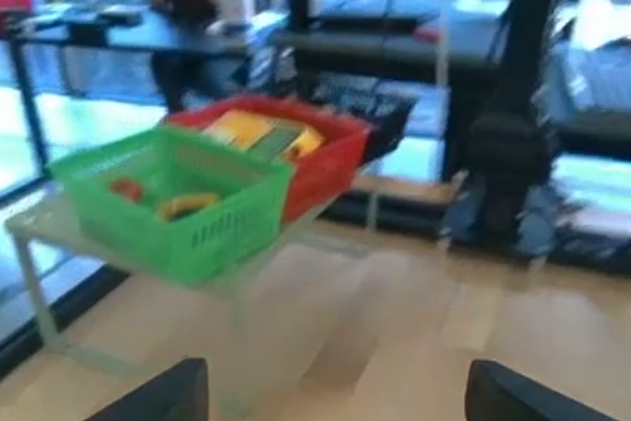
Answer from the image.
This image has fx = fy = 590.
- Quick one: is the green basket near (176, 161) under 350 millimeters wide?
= Yep
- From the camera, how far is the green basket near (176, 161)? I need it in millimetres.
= 492
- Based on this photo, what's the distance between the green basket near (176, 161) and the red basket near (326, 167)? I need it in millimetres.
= 125
